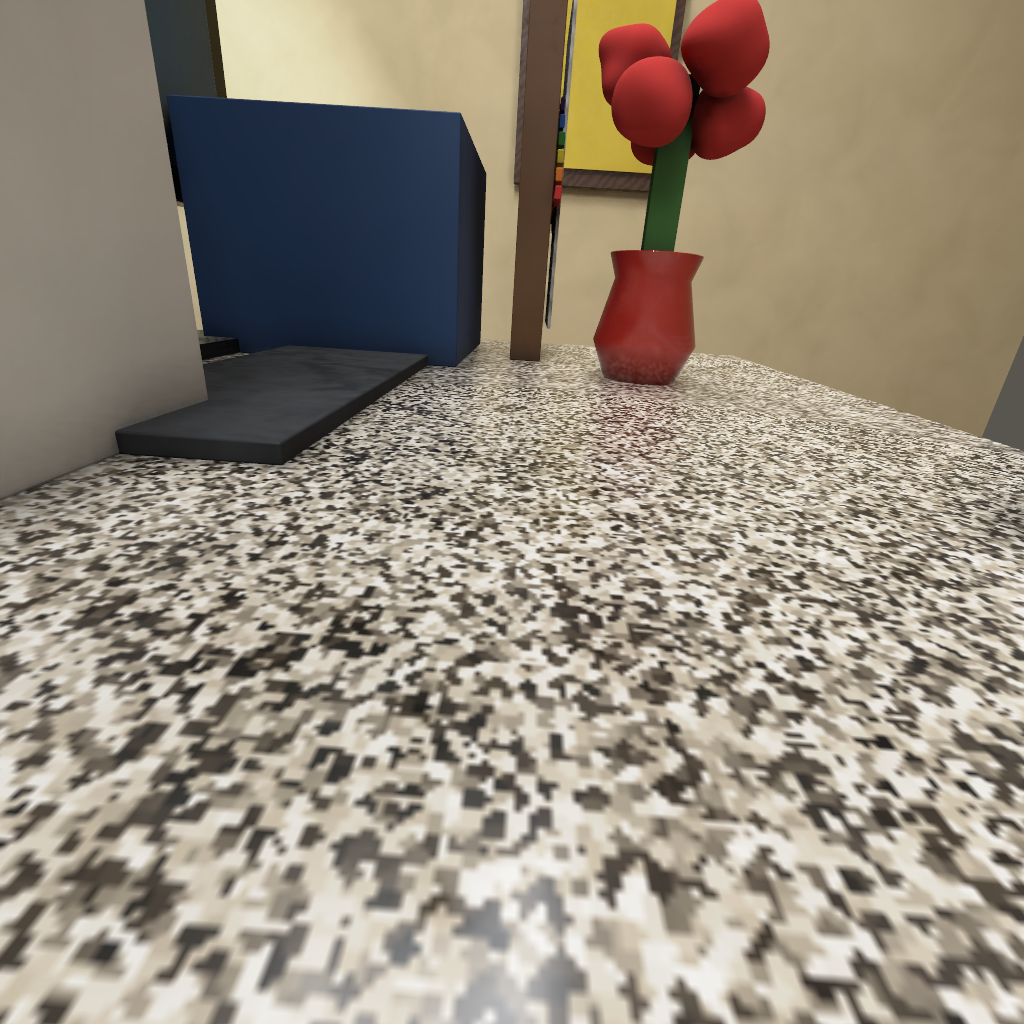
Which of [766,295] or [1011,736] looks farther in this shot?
[766,295]

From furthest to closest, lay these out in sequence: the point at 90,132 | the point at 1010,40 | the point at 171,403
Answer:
the point at 1010,40 → the point at 171,403 → the point at 90,132

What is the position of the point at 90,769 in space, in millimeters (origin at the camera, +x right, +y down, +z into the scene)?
(-97, 59, 121)

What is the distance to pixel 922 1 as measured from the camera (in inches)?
102.88

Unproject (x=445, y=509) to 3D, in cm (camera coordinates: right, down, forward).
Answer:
(-3.4, -0.1, 27.5)

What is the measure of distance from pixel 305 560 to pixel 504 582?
82 millimetres

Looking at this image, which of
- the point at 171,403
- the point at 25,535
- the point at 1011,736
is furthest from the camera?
the point at 171,403

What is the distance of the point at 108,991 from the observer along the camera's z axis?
8.5 centimetres

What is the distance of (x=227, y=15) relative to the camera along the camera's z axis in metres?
2.746

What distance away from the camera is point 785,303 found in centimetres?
316.1

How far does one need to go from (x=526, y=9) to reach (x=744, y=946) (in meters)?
3.625

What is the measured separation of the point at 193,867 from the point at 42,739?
0.059 meters

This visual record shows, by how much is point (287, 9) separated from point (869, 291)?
3.524 metres

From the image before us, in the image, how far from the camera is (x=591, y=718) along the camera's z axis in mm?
146

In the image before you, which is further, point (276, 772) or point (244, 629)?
point (244, 629)

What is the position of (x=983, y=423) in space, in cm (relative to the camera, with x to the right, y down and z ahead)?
(300.8, -56.5, 338.3)

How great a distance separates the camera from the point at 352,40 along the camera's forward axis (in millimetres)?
2765

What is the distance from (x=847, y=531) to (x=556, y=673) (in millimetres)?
206

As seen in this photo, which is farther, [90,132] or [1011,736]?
[90,132]

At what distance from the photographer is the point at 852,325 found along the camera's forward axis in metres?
3.193

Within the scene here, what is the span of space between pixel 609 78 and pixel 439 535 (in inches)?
25.88

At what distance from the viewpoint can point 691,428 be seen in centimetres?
48.5

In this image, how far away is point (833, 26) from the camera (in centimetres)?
266.4
